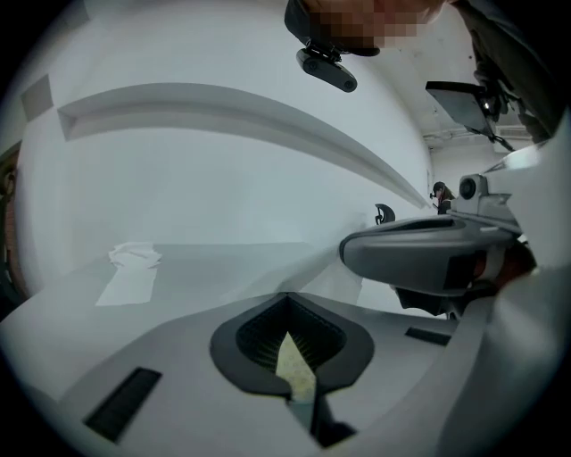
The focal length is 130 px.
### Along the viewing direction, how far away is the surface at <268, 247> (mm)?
About 696 mm.

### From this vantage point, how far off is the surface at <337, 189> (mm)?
978 mm.

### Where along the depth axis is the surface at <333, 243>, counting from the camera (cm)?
I'd say 102.7 cm.

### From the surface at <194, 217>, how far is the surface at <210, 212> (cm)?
Roughly 7.9 cm in a straight line.

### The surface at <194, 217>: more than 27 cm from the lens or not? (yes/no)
yes

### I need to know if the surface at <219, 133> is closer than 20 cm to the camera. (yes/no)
no

